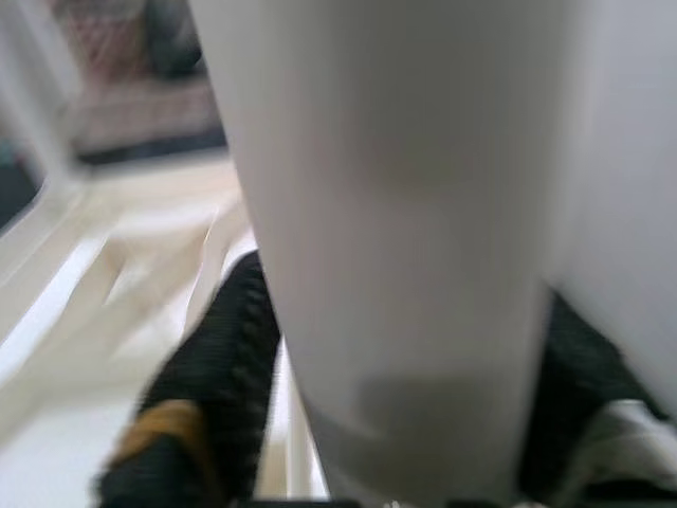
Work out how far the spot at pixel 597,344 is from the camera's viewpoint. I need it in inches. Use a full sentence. In this image, the depth of the spot at pixel 597,344 is roughly 2.5 in.
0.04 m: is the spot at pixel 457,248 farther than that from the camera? yes
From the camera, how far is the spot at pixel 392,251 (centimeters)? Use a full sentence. The distance between the lens and the spot at pixel 392,251 is 6.0 cm.
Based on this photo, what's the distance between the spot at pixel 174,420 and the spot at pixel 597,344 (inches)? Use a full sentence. The actual distance between the spot at pixel 174,420 and the spot at pixel 597,344 is close to 2.5 in.
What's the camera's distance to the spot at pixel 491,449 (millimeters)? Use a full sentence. Seen from the camera, the spot at pixel 491,449 lies at a depth of 60 mm.
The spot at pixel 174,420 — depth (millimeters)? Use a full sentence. The distance from the camera to the spot at pixel 174,420 is 65 mm.
